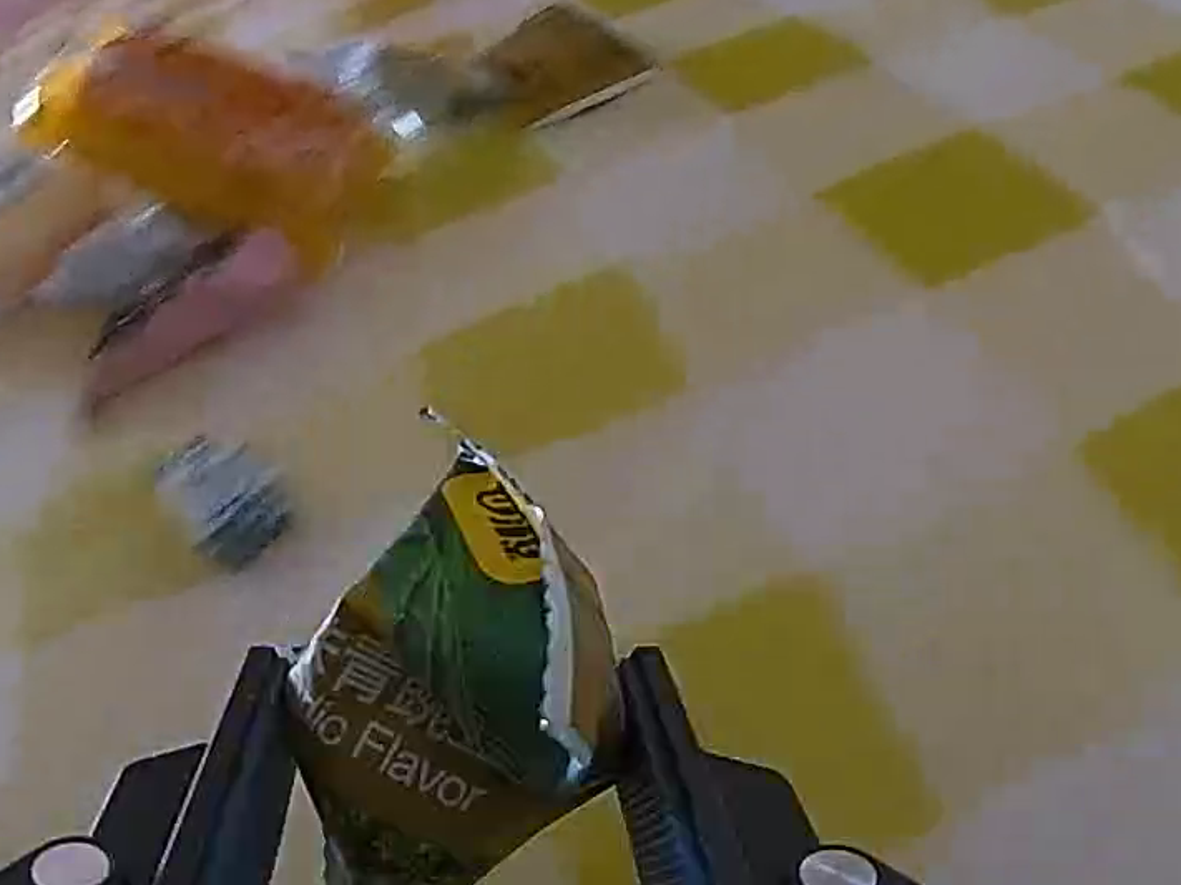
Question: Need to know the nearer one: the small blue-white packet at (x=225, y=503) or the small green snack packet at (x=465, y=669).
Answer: The small green snack packet

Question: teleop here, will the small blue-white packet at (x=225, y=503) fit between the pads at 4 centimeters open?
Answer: Yes

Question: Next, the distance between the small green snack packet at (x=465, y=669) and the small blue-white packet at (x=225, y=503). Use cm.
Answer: 13.5 centimeters

